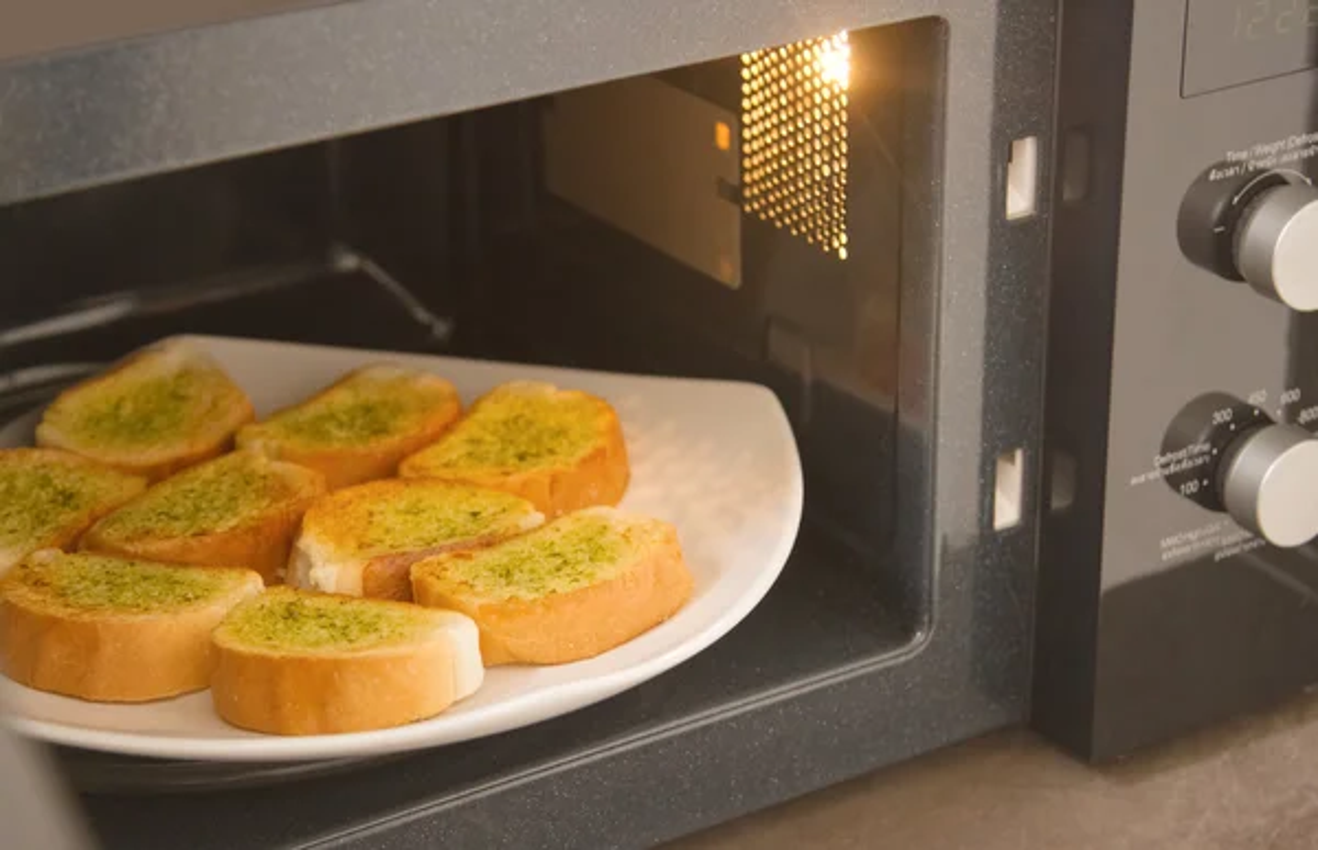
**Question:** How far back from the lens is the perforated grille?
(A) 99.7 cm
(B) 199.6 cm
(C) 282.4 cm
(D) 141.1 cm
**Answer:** (A)

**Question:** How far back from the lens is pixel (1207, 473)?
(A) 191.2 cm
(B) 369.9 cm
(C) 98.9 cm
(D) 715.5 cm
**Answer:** (C)

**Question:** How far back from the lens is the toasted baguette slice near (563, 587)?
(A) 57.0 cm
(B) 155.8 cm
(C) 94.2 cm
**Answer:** (C)

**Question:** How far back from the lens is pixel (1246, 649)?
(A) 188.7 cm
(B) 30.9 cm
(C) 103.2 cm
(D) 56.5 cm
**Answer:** (C)

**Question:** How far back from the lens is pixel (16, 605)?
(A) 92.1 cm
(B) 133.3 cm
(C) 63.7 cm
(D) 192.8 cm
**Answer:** (A)

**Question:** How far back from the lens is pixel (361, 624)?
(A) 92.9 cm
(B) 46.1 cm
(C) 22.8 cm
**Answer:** (A)

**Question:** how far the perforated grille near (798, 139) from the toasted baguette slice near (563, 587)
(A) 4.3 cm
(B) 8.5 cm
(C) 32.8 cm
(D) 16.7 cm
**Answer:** (D)

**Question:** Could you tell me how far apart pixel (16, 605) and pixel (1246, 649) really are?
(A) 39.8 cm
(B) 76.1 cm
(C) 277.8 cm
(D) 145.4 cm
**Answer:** (A)

